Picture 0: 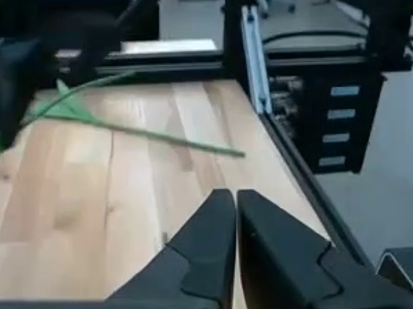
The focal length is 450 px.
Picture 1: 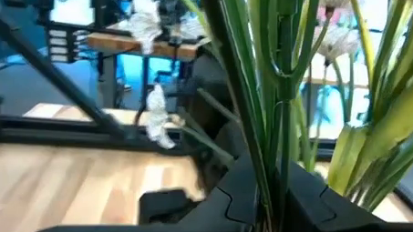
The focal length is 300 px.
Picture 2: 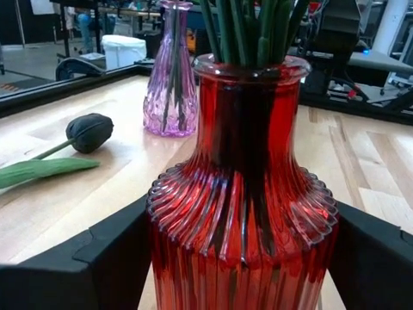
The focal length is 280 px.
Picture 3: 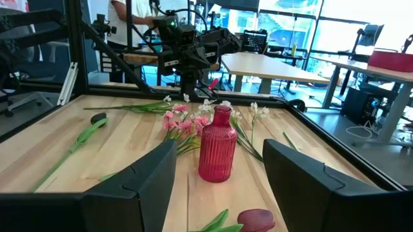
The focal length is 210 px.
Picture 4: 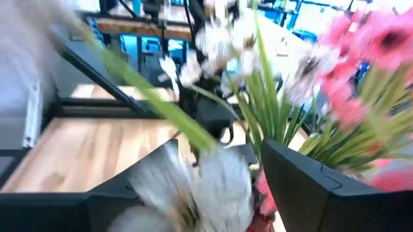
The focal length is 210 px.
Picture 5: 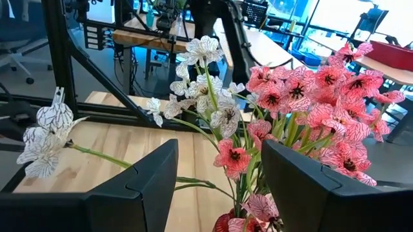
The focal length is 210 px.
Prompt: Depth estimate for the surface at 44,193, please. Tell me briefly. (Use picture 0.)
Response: Approximately 41.8 centimetres.

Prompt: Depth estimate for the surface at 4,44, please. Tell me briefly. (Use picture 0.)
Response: Roughly 31.6 centimetres from the viewpoint.

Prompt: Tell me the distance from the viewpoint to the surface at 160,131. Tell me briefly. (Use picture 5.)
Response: 66.5 centimetres or so.

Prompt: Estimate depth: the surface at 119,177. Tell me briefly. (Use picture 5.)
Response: Depth: 6.5 centimetres.

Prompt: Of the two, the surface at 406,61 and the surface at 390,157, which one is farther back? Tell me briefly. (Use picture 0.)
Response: Probably the surface at 390,157.

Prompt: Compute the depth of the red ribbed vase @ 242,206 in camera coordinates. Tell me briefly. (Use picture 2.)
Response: The red ribbed vase @ 242,206 sits about 6.9 centimetres away.

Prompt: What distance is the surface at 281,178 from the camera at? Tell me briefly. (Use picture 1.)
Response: Roughly 7.9 centimetres.

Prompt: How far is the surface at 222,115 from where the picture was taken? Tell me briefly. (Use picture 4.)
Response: Around 32.9 centimetres.

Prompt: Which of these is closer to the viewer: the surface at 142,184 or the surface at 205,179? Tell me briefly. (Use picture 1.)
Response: Looks like the surface at 205,179.

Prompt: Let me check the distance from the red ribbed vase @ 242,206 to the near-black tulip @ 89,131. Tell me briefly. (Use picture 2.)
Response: The distance is about 23.4 centimetres.

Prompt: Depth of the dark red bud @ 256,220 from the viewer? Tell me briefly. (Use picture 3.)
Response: 26.0 centimetres from the camera.

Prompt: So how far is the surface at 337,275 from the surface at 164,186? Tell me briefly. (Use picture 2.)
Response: Somewhere around 6.2 centimetres.

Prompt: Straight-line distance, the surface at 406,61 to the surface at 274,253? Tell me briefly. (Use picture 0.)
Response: That's roughly 71.5 centimetres.

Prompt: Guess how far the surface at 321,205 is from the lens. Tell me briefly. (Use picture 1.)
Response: Looks like 6.3 centimetres.

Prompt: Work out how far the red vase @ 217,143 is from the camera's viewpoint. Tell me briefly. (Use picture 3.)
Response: I'd say 33.5 centimetres.

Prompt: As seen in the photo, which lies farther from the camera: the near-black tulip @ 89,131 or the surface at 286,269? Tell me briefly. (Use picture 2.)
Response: The near-black tulip @ 89,131 is the farther one.

